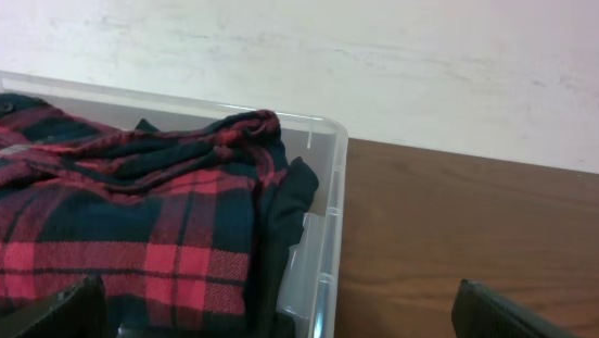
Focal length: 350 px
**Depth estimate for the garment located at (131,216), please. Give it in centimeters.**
16.9

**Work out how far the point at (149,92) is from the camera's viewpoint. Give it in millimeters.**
622

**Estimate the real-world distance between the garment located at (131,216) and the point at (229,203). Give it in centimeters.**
4.9

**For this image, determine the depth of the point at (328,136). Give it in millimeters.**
306

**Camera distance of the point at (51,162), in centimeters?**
20.0

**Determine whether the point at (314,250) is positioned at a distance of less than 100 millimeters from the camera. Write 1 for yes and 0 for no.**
0

